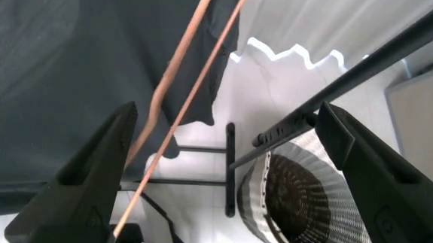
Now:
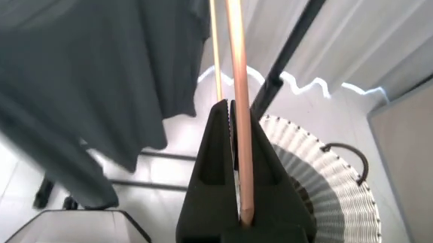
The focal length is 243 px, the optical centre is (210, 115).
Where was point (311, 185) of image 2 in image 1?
[327, 180]
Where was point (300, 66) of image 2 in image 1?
[316, 40]
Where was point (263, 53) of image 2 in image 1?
[275, 26]
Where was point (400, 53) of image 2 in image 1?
out of view
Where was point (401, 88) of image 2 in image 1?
[426, 59]
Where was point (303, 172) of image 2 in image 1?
[319, 168]
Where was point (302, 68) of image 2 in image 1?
[318, 42]
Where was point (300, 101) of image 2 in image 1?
[313, 77]
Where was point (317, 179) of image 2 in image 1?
[333, 176]
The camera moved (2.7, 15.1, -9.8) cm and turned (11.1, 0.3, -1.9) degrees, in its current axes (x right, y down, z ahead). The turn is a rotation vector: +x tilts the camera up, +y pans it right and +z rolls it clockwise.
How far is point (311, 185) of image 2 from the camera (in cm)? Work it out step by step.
Match in image 1: (327, 180)
Lens distortion: small
Corrected for the turn = (327, 180) rotated by (-11.1, -0.3, 1.9) degrees = (331, 238)
Parallax in y = 238 - 185 = 53 px
Pixels from centre = 238 - 115 = 123 px
Depth = (focal length * move down - pixels from centre * move ahead) / parallax = (243 * 15.1 - 123 * (-9.8)) / 53 = (3669.3 - (-1205.4)) / 53 = 4874.7 / 53 = 92.0 cm
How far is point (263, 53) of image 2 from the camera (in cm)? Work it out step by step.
Match in image 1: (275, 26)
Lens distortion: small
Corrected for the turn = (275, 26) rotated by (-11.1, -0.3, 1.9) degrees = (273, 79)
Parallax in y = 79 - 53 = 26 px
Pixels from centre = 79 - 115 = -36 px
Depth = (focal length * move down - pixels from centre * move ahead) / parallax = (243 * 15.1 - (-36) * (-9.8)) / 26 = (3669.3 - 352.8) / 26 = 3316.5 / 26 = 127.6 cm
